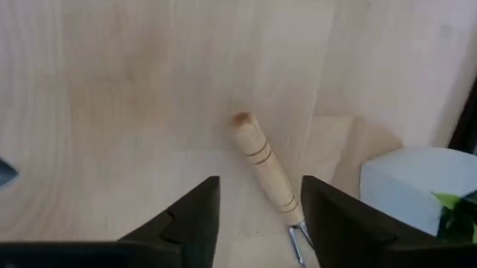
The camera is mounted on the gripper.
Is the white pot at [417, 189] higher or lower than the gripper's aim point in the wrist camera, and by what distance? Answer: In the wrist view, the vertical jog that puts the tool tip in line with the white pot at [417, 189] is 28 millimetres down.
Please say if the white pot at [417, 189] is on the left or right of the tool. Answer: To reach the white pot at [417, 189], the hand has to go right.
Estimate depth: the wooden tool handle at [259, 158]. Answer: From the lens, the wooden tool handle at [259, 158] is about 174 millimetres away.
